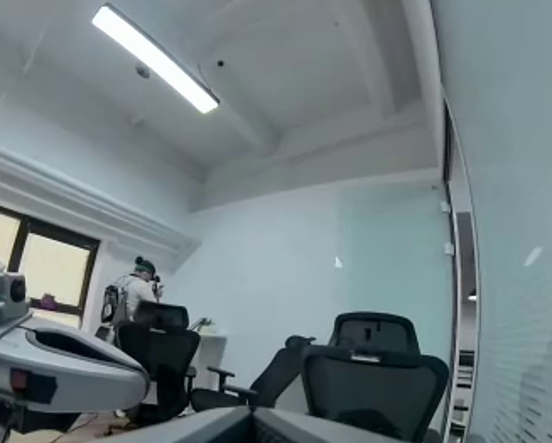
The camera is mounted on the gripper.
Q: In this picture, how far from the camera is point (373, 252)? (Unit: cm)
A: 207 cm or so.
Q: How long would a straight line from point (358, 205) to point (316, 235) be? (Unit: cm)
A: That's roughly 47 cm.
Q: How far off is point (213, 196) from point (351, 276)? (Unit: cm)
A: Somewhere around 229 cm.
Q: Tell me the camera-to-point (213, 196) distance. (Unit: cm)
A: I'd estimate 359 cm.
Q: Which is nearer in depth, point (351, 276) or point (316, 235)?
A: Point (351, 276) is closer to the camera.
